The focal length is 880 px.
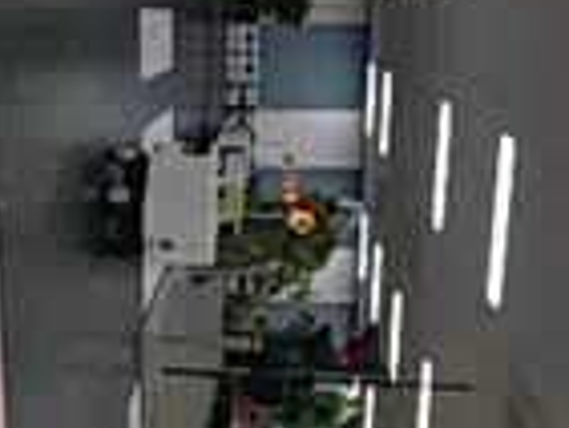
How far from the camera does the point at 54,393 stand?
398.6 cm

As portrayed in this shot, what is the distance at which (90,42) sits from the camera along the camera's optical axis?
4782mm

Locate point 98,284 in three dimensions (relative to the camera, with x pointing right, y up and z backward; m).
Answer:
(-1.101, -0.416, -5.054)

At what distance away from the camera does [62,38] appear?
4.168 m

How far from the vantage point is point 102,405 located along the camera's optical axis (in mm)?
5146

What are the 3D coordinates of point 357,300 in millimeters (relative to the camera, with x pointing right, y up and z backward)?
(652, -832, -8574)

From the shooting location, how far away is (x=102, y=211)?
514.8 centimetres

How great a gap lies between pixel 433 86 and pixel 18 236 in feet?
18.425

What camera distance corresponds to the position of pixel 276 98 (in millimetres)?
8868

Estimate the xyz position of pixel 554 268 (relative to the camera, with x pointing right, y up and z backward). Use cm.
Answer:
(159.0, -33.2, -559.3)

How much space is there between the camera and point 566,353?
5319 millimetres

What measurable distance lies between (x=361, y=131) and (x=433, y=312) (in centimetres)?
186.0

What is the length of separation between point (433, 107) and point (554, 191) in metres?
2.847

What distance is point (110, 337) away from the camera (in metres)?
5.441

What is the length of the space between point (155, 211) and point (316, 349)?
12.698 ft

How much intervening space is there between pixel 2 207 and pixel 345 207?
18.482ft

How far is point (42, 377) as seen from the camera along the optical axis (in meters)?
3.818
